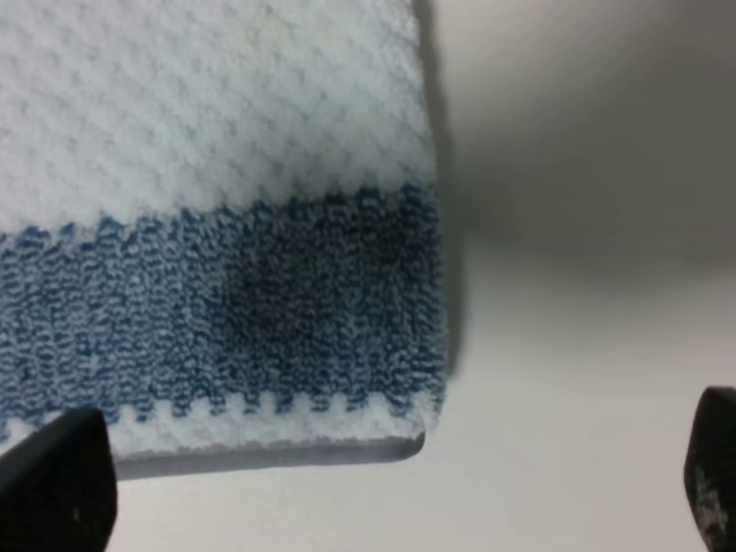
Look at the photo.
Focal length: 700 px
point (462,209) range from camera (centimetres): 16.2
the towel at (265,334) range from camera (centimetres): 15.6
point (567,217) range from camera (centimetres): 16.4
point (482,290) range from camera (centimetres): 16.7
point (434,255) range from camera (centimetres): 15.2
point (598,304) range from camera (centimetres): 16.9
